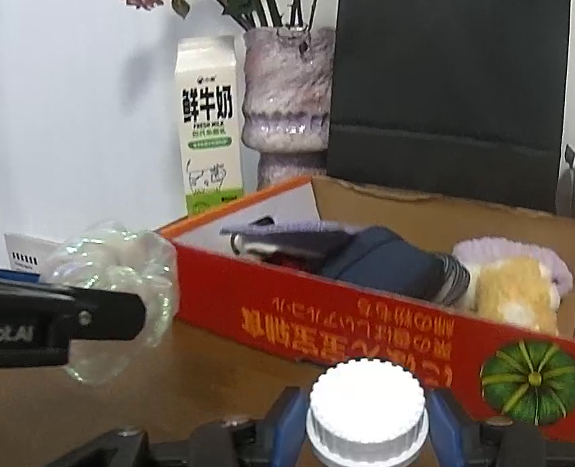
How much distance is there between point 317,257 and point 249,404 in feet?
0.487

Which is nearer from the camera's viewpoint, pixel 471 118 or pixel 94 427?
pixel 94 427

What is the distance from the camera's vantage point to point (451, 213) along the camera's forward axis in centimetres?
46.8

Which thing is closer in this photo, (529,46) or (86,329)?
(86,329)

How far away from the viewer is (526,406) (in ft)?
0.795

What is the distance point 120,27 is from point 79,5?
0.134 m

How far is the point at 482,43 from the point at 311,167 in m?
0.243

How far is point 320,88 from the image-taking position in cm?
55.1

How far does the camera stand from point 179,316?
0.396 m

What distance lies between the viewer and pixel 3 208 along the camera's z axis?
45.37 inches

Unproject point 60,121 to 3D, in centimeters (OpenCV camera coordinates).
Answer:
(-47.4, -23.6, 94.1)

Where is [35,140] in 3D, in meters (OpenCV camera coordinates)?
(-0.564, -0.214, 1.000)

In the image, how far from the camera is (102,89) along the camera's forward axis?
858 mm

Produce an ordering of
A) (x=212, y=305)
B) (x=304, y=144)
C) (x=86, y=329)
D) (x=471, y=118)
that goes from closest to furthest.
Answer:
1. (x=86, y=329)
2. (x=212, y=305)
3. (x=471, y=118)
4. (x=304, y=144)

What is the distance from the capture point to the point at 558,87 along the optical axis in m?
0.406

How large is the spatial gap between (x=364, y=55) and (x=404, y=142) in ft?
0.345

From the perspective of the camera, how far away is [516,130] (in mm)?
444

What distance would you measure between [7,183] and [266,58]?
88.4cm

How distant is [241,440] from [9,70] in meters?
1.181

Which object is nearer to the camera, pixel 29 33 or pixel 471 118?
pixel 471 118

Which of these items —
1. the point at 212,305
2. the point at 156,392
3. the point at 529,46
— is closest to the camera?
the point at 156,392

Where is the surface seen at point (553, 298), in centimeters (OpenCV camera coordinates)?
(17.0, 4.0, 28.7)

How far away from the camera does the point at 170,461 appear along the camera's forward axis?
0.089 metres
